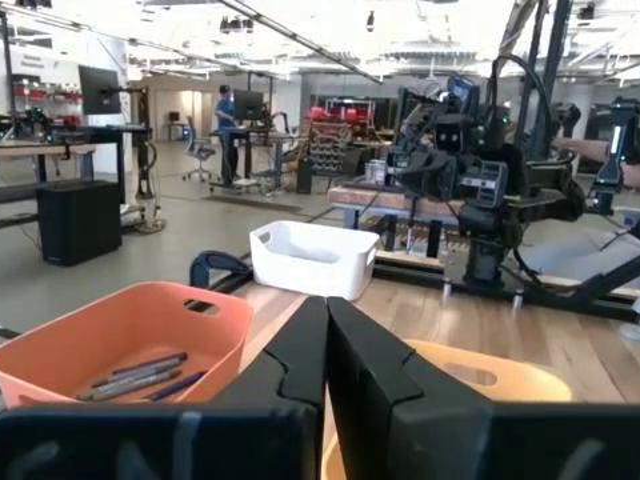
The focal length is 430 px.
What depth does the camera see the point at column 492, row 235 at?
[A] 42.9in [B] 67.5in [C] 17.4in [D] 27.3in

D

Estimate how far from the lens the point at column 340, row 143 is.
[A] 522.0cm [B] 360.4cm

A

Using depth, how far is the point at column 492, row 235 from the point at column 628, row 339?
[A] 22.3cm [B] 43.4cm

A

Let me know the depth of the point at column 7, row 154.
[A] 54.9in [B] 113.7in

B

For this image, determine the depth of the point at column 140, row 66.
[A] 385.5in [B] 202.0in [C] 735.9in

B

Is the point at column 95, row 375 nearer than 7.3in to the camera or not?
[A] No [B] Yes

A

